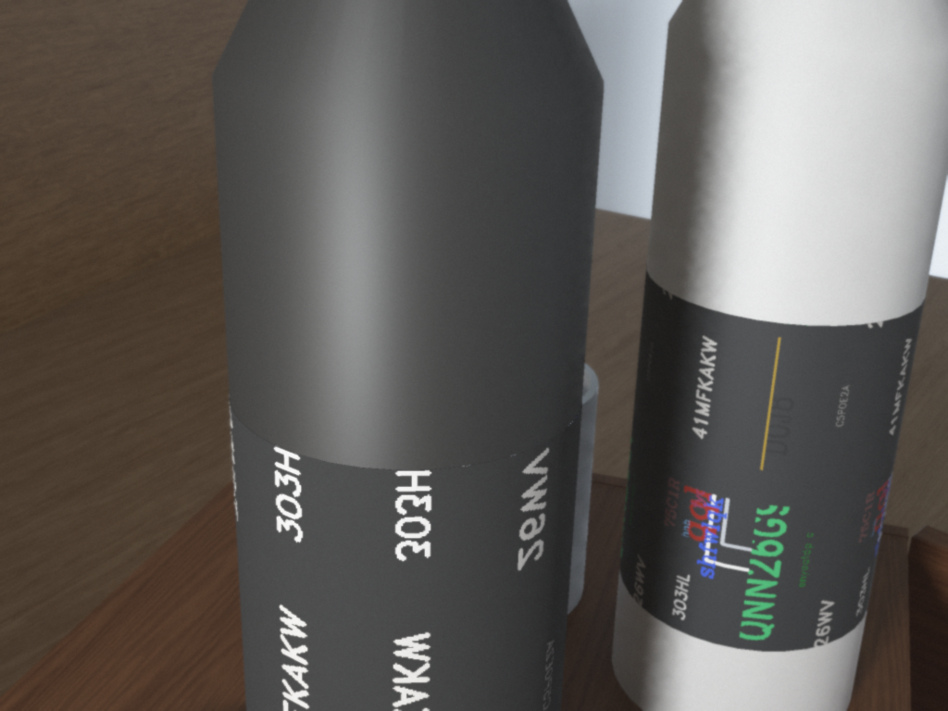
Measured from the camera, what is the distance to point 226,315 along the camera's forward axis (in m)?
0.282

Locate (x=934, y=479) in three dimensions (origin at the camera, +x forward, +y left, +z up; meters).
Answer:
(3.110, -1.186, -0.318)

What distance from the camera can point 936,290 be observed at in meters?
4.473

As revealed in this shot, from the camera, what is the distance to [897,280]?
35.4cm

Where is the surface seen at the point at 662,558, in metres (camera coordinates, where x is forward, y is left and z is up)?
(0.403, -0.063, -0.068)

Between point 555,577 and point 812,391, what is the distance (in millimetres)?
110

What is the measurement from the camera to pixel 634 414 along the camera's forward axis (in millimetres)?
412

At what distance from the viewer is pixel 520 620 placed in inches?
11.51

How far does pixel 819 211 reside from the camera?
0.339 m

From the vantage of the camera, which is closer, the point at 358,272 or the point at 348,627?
the point at 358,272

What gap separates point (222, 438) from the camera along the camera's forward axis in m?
3.205

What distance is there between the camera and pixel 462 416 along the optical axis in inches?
10.27

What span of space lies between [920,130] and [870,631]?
224mm

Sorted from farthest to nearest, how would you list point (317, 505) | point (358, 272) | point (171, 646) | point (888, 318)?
point (171, 646) > point (888, 318) > point (317, 505) > point (358, 272)

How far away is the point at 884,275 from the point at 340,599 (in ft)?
0.604

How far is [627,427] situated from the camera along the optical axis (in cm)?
333.7

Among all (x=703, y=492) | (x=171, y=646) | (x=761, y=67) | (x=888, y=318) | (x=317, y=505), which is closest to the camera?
(x=317, y=505)

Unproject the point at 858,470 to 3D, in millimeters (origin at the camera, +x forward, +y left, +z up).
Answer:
(376, -120, -36)

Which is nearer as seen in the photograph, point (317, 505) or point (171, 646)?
point (317, 505)

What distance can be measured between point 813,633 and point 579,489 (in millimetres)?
104

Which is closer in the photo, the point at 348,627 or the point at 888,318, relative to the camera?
the point at 348,627

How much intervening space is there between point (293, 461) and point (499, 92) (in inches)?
3.70
